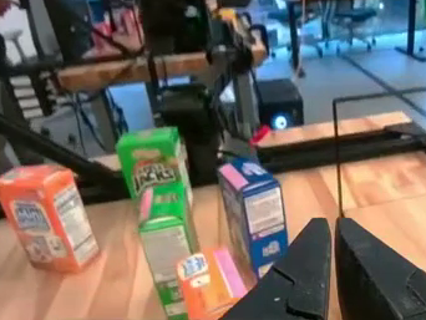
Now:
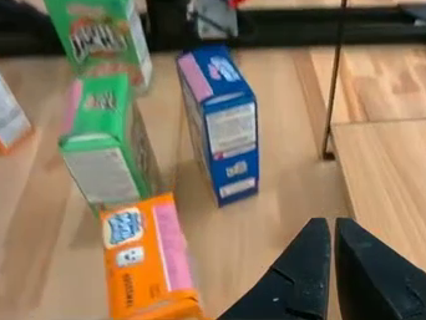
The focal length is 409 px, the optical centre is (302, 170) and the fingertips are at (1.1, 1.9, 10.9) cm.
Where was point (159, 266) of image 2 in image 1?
[222, 283]
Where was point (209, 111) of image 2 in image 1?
[247, 196]
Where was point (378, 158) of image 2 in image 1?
[385, 228]
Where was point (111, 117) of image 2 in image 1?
[176, 205]
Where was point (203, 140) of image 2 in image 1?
[243, 225]
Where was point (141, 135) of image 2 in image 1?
[194, 231]
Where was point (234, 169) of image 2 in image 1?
[269, 249]
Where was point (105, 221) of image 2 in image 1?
[178, 266]
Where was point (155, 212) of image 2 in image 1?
[215, 254]
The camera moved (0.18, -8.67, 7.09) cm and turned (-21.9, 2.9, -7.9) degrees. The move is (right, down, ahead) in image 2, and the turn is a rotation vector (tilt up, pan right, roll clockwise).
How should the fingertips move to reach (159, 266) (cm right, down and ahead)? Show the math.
Match in image 1: (222, 283)
Lens distortion: small
Without the rotation = (222, 283) rotated by (21.9, -2.9, 7.9) degrees = (199, 111)
Disparity in y = 111 - 266 = -155 px
Pixels from centre = 111 - 170 = -59 px
Depth = (focal length · move down - pixels from centre · move ahead) / disparity = (409 · (-8.67) - (-59) · 7.09) / (-155) = (-3546.03 - (-418.31)) / (-155) = -3127.72 / (-155) = 20.2 cm
Right of the camera = (x - centre x) · depth / focal length = (159 - 302) · 20.2 / 409 = -7.1 cm
Down from the camera = (y - centre y) · depth / focal length = (266 - 170) · 20.2 / 409 = 4.7 cm
From the fingertips = (right, down, depth) - fingertips = (-7.1, 4.7, 20.2) - (1.1, 1.9, 10.9) = (-8.2, 2.8, 9.3) cm
Between the fingers? no
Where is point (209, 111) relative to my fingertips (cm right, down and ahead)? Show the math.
Match in image 1: (247, 196)
Lens distortion: small
Without the rotation = (247, 196) rotated by (21.9, -2.9, 7.9) degrees = (230, 25)
Disparity in y = 25 - 111 = -86 px
Pixels from centre = 25 - 170 = -145 px
Depth = (focal length · move down - pixels from centre · move ahead) / disparity = (409 · (-8.67) - (-145) · 7.09) / (-86) = (-3546.03 - (-1028.05)) / (-86) = -2517.98 / (-86) = 29.3 cm
Right of the camera = (x - centre x) · depth / focal length = (209 - 302) · 29.3 / 409 = -6.7 cm
Down from the camera = (y - centre y) · depth / focal length = (111 - 170) · 29.3 / 409 = -4.2 cm
From the fingertips = (right, down, depth) - fingertips = (-6.7, -4.2, 29.3) - (1.1, 1.9, 10.9) = (-7.8, -6.1, 18.4) cm
Between the fingers? no
